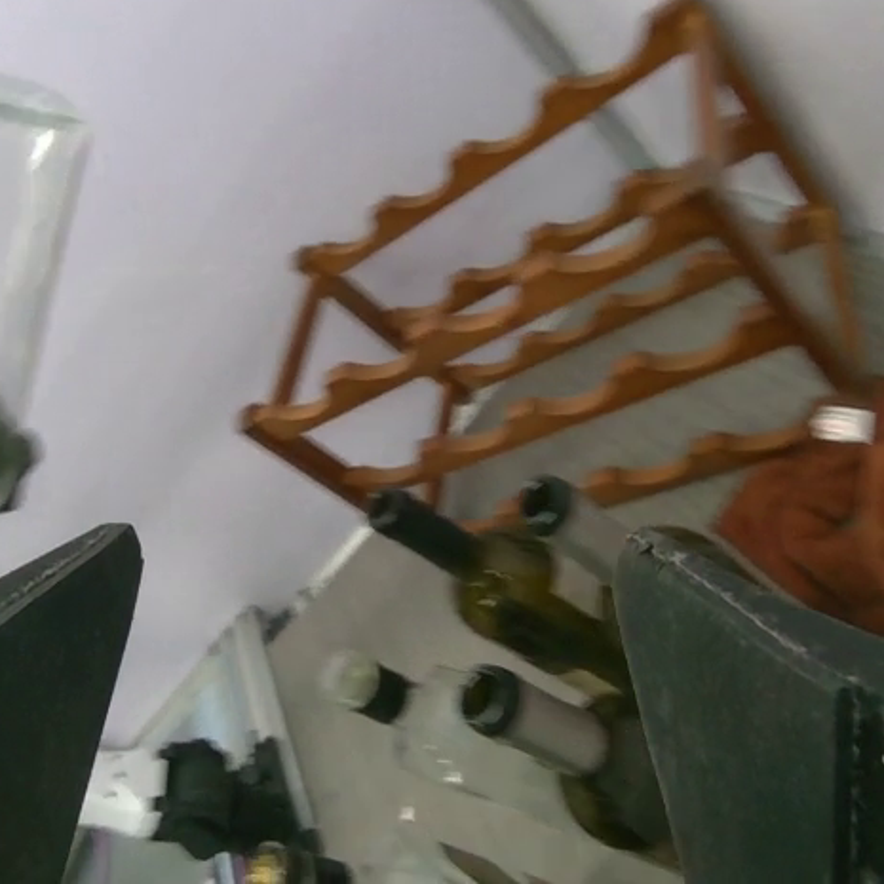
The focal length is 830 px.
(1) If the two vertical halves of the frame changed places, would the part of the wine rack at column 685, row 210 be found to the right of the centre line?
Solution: no
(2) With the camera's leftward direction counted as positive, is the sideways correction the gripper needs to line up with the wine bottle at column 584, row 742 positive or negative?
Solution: negative
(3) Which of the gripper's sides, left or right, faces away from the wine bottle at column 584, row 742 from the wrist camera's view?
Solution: left
